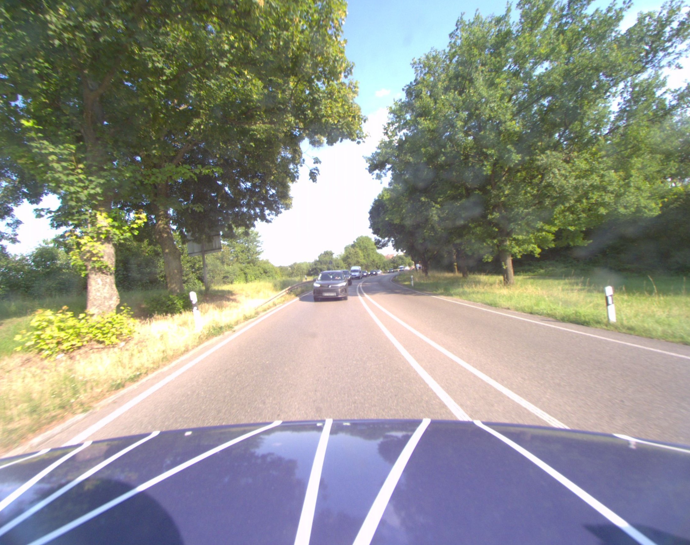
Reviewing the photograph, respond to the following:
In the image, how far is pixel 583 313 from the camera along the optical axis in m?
9.27

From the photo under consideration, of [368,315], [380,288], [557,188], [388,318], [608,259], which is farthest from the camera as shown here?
[608,259]

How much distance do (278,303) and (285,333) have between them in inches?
282

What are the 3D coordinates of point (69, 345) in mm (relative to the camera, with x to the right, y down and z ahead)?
(-4834, 1270, 4765)

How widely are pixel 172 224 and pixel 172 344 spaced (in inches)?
302

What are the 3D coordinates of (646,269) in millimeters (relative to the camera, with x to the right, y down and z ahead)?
(27223, -199, 27858)

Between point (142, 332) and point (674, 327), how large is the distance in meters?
12.8

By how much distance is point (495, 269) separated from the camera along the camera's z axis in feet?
156

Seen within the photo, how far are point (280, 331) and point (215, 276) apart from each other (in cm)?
2660

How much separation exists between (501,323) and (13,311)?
14.8 m

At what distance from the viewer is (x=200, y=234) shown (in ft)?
49.1

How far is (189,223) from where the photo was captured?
12.1 meters

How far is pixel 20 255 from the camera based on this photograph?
17.3m

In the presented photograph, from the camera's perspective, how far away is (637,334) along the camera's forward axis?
6712 mm

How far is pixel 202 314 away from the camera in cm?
996

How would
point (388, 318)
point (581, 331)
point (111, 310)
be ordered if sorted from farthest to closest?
1. point (388, 318)
2. point (581, 331)
3. point (111, 310)

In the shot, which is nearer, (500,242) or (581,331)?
(581,331)

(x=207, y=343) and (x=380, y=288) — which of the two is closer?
(x=207, y=343)

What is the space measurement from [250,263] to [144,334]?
3299 centimetres

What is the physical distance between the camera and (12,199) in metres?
7.70

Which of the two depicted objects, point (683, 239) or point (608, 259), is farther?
point (608, 259)

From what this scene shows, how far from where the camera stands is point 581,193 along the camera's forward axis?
13069 millimetres

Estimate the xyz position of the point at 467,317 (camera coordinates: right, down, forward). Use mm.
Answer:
(4040, 1500, 9869)
